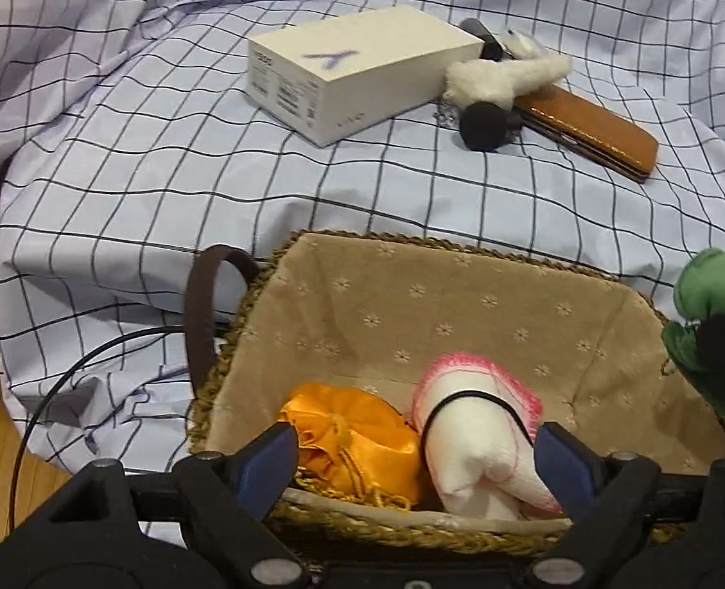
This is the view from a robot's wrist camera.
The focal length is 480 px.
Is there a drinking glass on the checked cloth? No, there is no drinking glass on the cloth.
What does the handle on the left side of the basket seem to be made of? Brown leather or imitation leather
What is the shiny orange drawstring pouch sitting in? The lined basket
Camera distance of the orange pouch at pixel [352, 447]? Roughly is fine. 8 inches.
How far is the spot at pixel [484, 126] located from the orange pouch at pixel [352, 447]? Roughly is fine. 10 inches.
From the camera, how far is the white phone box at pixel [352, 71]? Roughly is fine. 11 inches.
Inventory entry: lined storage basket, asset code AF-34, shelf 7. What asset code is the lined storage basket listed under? AF-34
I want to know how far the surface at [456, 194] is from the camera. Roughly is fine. 12 inches.
